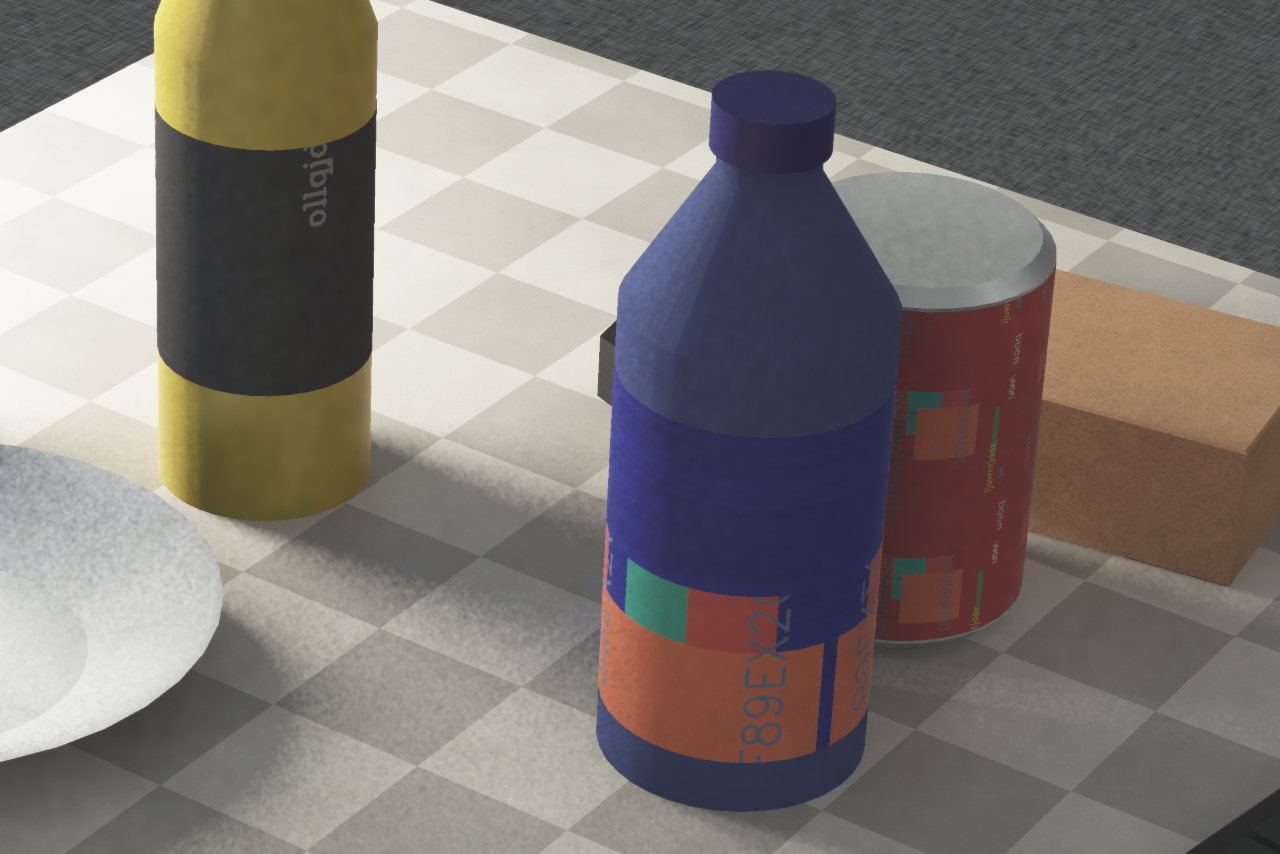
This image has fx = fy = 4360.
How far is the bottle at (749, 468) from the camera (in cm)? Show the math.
Physical size ≈ 19.0 cm
Edge pixels: (731, 811), (772, 70)
Size in the image = √((772 - 731)² + (811 - 70)²) = 742 px
Depth = focal length · physical size / size in the image = 4360 · 19.0 / 742 = 111.6 cm
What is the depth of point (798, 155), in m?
1.032
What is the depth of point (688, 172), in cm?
141.3
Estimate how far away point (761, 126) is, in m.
1.028
